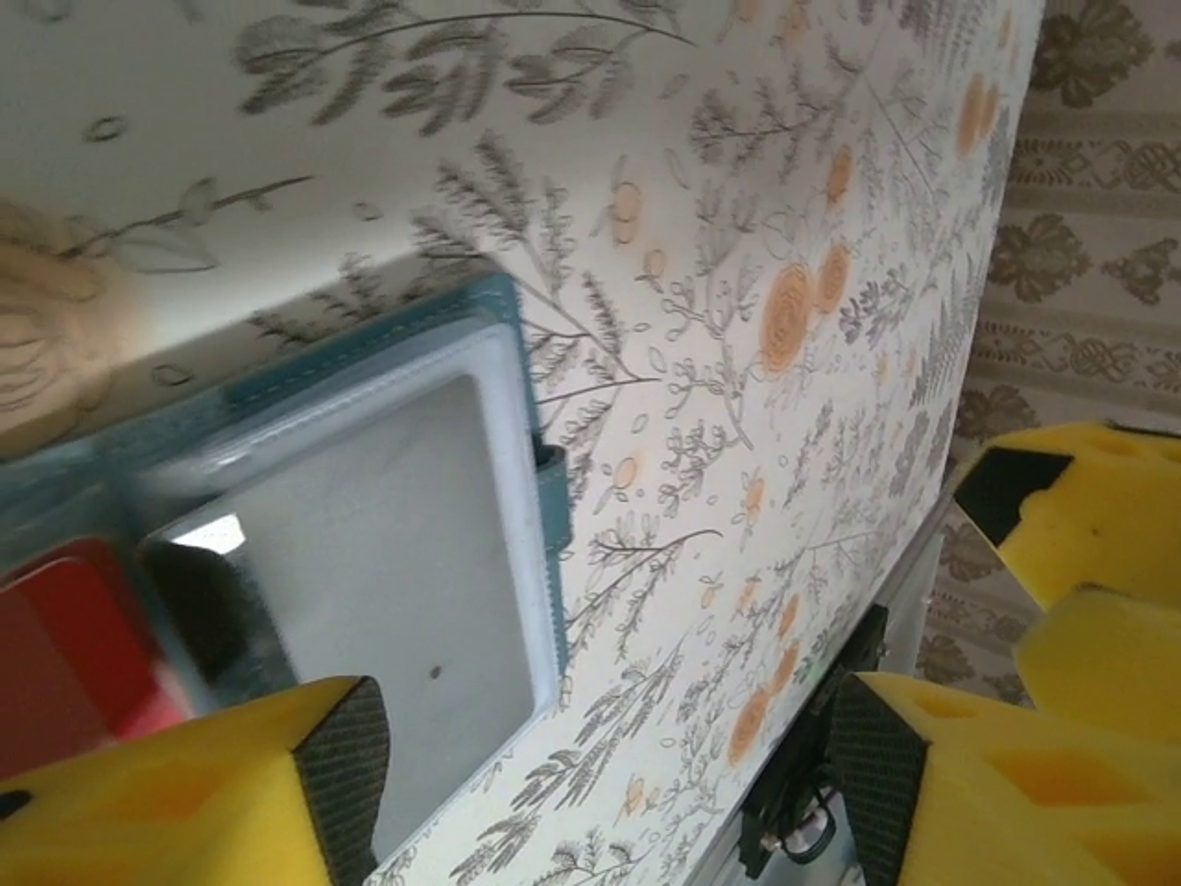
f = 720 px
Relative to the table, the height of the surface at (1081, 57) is 1.8 cm.
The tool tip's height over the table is 5.8 cm.
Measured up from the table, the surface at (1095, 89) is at 3.1 cm.
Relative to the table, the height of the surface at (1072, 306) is 5.3 cm.
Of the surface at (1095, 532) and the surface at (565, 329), the surface at (565, 329) is lower.
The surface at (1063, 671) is 10.4 cm above the table.
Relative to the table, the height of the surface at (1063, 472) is 9.5 cm.
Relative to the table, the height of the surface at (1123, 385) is 10.0 cm.
